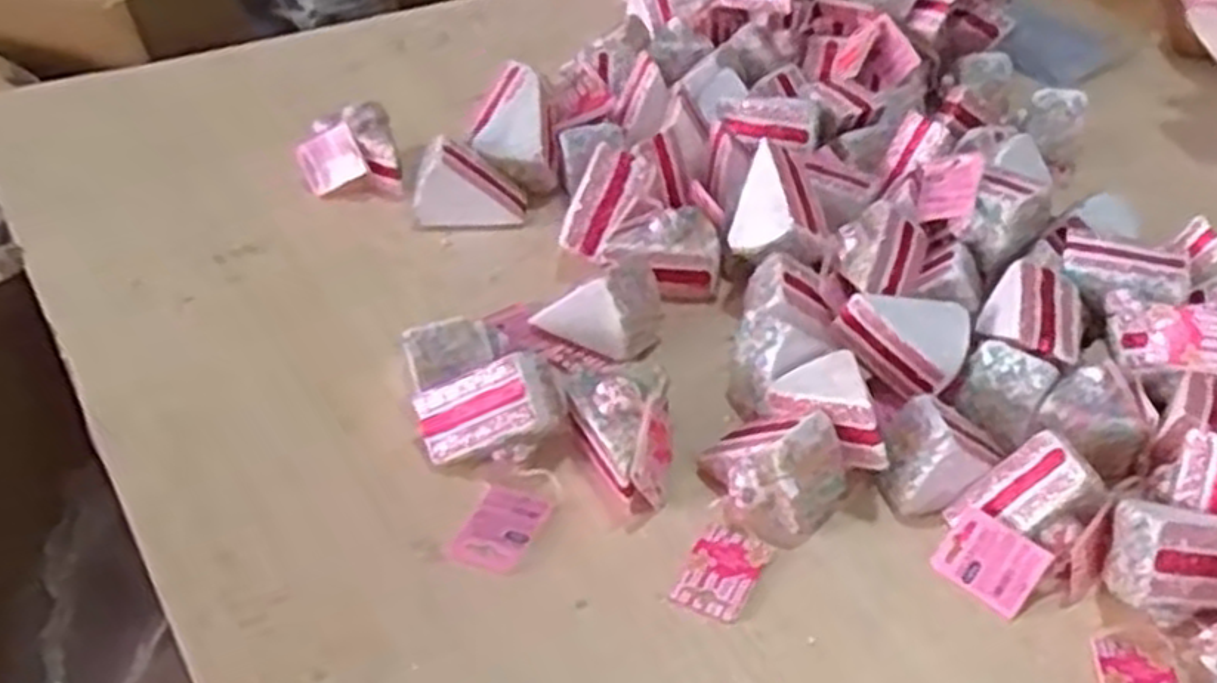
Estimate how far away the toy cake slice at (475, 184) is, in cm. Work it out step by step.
Opposite edges: (411, 195), (526, 196)
Real size ~ 10.1 cm
Size in pixels = sqrt((526 - 411)**2 + (196 - 195)**2) = 115 px
Focal length ~ 1010 px
Distance = focal length * real size / size in pixels = 1010 * 10.1 / 115 = 88.7 cm
